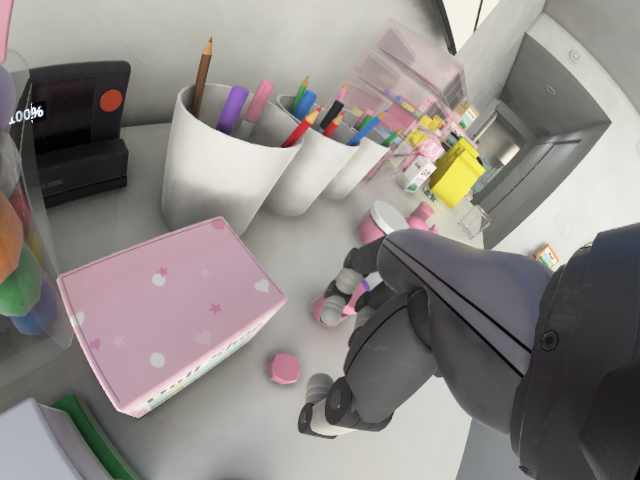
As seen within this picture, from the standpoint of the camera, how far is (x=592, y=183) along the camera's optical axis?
1.369 metres

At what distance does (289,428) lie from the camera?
15.7cm

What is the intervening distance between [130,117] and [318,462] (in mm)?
448

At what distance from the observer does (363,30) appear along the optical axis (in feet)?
1.433

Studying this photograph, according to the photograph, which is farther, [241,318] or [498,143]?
[498,143]

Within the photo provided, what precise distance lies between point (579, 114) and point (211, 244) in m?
3.499

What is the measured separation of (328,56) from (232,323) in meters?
0.547

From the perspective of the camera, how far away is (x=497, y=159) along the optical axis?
6.294 meters

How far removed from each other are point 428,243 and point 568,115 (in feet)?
12.235

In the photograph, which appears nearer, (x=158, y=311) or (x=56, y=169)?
(x=158, y=311)

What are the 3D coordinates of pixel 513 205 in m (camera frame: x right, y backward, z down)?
(2.445, -2.622, -0.436)

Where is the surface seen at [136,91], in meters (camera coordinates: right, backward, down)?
(-0.244, -0.244, -0.197)

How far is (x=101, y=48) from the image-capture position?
15.8 cm

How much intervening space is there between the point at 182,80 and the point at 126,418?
0.395m

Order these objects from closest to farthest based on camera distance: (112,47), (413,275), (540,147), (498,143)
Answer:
1. (413,275)
2. (112,47)
3. (540,147)
4. (498,143)

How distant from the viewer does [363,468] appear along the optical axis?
15.5 centimetres

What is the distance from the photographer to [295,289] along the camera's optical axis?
252 mm

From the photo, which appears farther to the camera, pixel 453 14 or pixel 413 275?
pixel 453 14

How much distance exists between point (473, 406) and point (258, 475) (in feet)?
0.534

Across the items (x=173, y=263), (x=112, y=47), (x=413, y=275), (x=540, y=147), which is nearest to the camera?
(x=413, y=275)

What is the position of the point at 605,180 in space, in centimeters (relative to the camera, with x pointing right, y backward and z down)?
(260.0, -126.9, -54.2)

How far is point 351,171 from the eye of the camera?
14.44 inches

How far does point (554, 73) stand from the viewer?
142.1 centimetres
